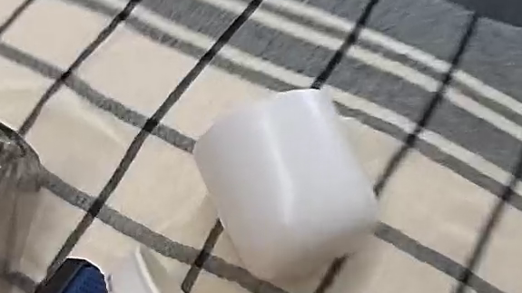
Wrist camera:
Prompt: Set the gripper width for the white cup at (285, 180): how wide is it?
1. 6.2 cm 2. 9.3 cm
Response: 1

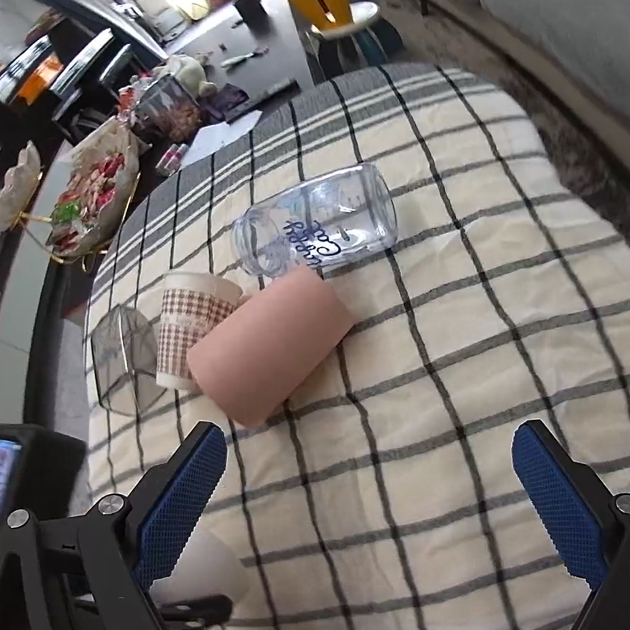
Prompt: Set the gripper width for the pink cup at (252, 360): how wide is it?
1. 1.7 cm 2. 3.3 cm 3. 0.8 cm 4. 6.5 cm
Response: 4

